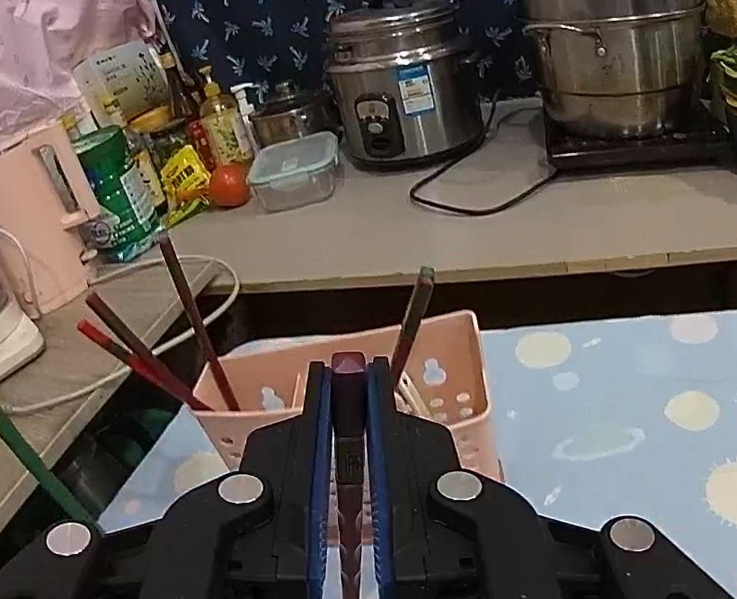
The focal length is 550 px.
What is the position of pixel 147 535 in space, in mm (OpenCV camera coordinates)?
(-33, 37, 75)

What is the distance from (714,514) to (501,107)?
3.192 feet

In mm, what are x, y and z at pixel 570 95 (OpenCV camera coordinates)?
(286, -279, 707)

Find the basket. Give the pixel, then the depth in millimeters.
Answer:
(459,384), 384 millimeters

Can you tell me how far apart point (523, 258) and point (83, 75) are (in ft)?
3.16

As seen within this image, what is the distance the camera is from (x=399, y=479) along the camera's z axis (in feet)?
0.29

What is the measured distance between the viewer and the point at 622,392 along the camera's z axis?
44.2cm

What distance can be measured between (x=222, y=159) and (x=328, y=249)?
0.47 metres

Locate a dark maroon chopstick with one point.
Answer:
[348, 482]

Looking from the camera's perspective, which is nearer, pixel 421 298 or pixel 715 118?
pixel 421 298

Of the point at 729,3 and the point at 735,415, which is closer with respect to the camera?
the point at 735,415

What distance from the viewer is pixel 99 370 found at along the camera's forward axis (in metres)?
0.56

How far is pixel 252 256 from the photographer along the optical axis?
30.42 inches

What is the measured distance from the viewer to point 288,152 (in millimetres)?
936

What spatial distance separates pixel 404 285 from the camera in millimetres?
672

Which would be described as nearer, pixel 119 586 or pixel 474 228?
pixel 119 586

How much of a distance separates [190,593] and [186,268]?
711 mm

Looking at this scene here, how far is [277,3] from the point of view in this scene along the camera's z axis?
3.517 ft

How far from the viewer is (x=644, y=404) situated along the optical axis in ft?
1.39
